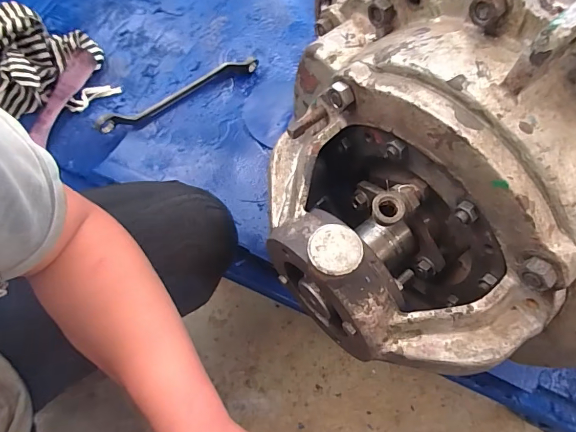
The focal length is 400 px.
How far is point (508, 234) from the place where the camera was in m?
0.31

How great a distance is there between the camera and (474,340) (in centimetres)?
34.7

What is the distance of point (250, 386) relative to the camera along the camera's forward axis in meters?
0.79

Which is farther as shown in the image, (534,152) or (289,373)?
(289,373)

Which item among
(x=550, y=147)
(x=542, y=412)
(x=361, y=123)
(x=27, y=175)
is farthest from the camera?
(x=542, y=412)

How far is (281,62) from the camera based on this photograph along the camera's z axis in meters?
0.84

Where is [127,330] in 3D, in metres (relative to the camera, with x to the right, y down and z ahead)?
(-0.138, 0.100, 0.350)

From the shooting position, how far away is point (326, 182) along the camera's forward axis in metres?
0.50

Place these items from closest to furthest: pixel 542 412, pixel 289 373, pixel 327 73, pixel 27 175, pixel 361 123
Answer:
pixel 27 175 < pixel 361 123 < pixel 327 73 < pixel 542 412 < pixel 289 373

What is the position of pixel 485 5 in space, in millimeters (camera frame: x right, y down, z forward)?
(154, -164, 303)

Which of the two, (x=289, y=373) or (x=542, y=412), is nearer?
(x=542, y=412)

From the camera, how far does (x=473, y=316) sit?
0.33m

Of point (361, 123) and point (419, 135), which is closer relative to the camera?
point (419, 135)

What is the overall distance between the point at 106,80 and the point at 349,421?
0.84m

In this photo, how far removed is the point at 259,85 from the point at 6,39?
453 mm

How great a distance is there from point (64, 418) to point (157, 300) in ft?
1.93

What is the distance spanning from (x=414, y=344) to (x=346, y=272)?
4.84 inches

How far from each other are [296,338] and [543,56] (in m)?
0.70

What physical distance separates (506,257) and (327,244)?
0.526 feet

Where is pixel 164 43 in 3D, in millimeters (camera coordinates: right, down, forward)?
(-256, -361, 856)

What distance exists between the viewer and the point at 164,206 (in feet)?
1.53

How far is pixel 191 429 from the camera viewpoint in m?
0.33

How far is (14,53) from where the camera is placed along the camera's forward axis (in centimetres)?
75.7
